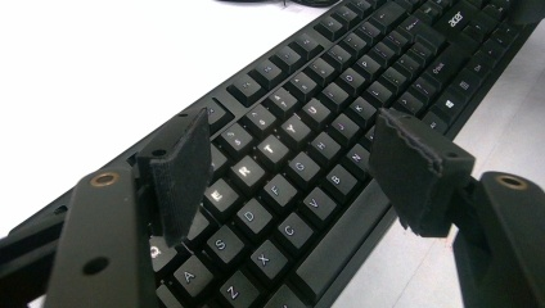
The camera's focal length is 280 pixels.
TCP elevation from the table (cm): 6
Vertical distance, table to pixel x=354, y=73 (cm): 2
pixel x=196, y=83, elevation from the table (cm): 0
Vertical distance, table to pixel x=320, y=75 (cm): 2
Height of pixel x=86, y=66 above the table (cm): 0
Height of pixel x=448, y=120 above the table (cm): 2
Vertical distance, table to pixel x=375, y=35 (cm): 2
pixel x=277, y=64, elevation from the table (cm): 2
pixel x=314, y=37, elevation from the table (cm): 2
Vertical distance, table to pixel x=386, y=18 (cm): 2
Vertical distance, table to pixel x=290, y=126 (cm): 2
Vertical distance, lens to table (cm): 16
